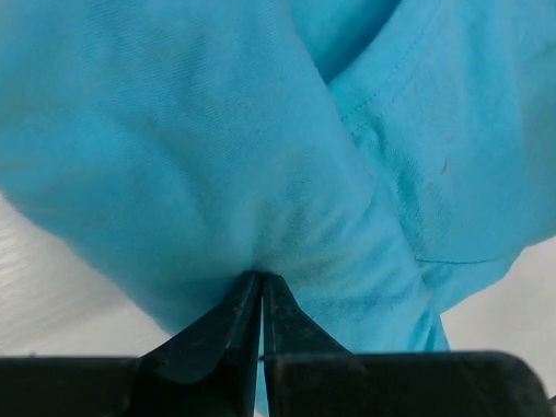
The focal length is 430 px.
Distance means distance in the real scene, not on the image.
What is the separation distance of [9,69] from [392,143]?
0.12 m

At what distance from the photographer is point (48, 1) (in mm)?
86

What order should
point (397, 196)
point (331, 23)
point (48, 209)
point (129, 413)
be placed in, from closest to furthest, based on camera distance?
point (129, 413) → point (48, 209) → point (331, 23) → point (397, 196)

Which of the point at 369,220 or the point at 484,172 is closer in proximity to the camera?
the point at 369,220

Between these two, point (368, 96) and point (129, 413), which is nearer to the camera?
point (129, 413)

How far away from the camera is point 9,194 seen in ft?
0.34

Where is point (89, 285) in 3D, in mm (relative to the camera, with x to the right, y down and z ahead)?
(-65, 26, 146)

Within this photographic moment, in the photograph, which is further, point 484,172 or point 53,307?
point 484,172

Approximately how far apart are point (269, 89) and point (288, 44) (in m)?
0.01

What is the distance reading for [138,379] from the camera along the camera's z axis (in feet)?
0.11

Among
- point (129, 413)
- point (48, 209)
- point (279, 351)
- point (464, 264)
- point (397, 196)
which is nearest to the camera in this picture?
point (129, 413)

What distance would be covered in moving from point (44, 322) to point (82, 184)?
0.07 m

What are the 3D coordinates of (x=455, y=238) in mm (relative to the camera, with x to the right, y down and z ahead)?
(77, 13, 184)

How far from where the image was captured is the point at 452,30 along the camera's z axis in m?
0.15

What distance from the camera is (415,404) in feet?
0.10

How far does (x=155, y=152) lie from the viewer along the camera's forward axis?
107 millimetres

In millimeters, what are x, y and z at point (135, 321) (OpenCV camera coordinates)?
(-54, 42, 158)

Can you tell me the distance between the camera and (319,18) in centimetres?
13.3

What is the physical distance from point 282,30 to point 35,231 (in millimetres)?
95

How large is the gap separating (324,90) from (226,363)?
7.9cm

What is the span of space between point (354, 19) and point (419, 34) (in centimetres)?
2.4

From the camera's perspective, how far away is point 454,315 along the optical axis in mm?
237

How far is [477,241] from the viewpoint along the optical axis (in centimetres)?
19.1
